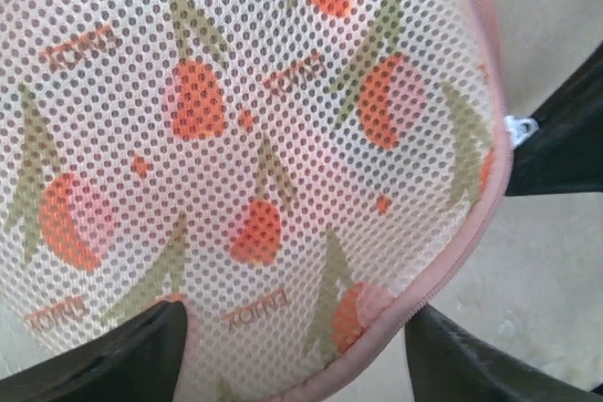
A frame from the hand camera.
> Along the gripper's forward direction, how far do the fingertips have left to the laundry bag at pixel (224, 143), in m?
0.030 m more.
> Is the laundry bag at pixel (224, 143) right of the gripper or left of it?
Hmm, left.
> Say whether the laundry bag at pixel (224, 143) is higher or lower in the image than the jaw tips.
In the image, the laundry bag at pixel (224, 143) appears higher than the jaw tips.
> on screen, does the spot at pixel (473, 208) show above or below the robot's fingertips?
The spot at pixel (473, 208) appears above the robot's fingertips in the image.
